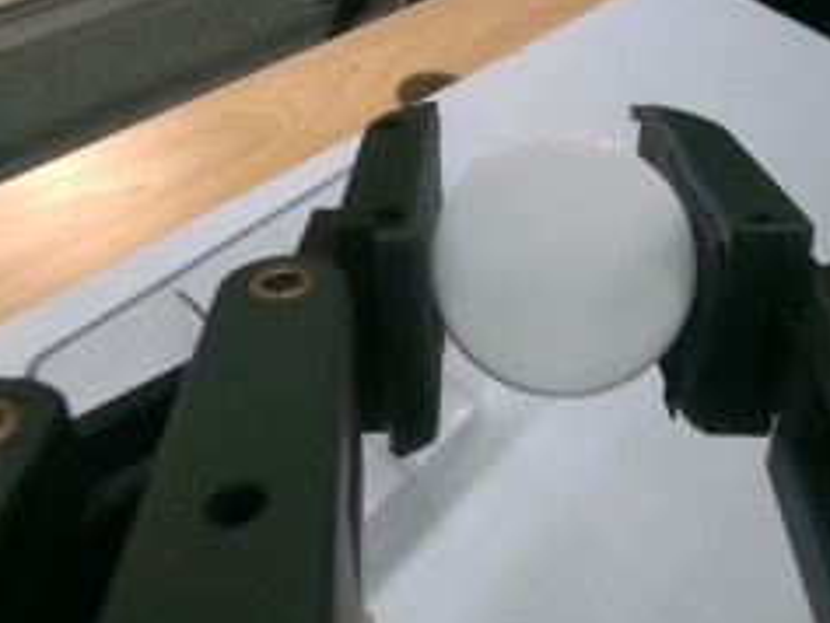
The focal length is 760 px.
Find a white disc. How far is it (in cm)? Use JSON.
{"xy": [565, 267], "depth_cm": 9.3}
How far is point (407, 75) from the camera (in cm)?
47.9
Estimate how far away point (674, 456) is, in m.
0.300
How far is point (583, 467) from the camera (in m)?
0.293
